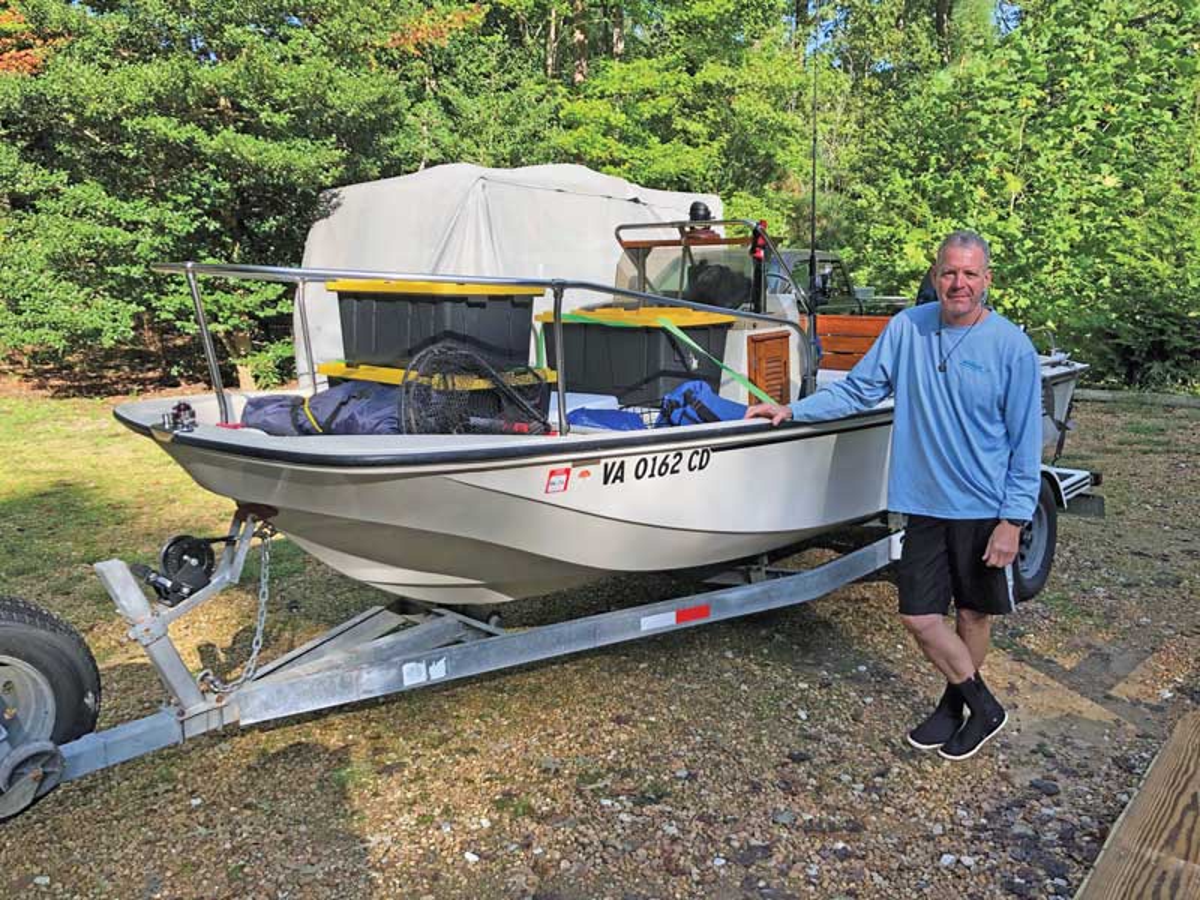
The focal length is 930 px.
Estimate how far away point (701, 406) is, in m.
3.590
